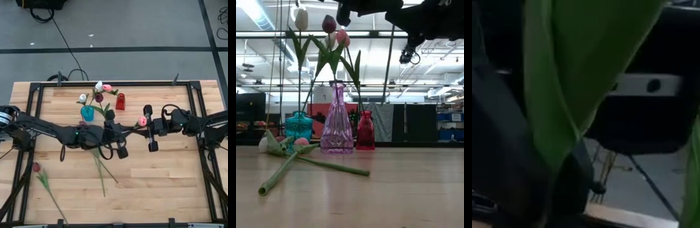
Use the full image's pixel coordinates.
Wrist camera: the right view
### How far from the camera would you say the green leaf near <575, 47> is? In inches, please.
3.5

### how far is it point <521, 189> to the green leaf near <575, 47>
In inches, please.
1.3

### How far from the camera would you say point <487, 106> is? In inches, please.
3.7

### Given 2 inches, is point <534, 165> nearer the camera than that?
no

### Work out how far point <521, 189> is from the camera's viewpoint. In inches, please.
3.2

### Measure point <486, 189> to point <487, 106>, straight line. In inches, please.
0.8

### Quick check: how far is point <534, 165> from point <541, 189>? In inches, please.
0.2

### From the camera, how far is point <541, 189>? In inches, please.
3.2

